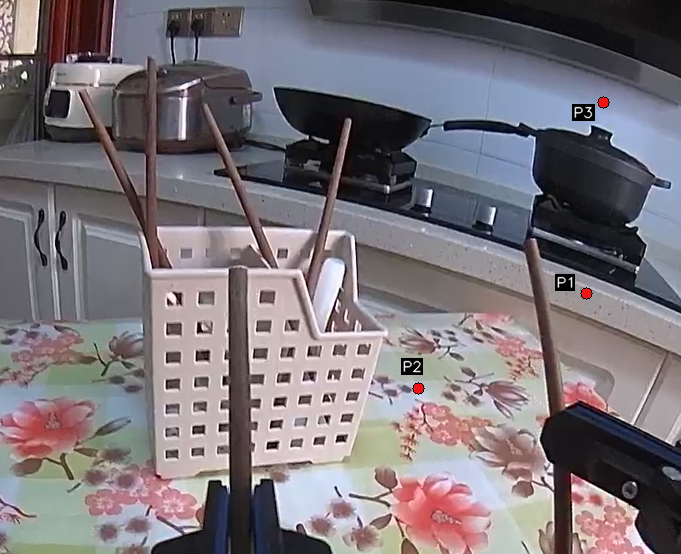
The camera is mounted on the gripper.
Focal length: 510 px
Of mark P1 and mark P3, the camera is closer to mark P1.
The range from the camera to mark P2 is 485 millimeters.
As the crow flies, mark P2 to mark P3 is 970 millimeters.
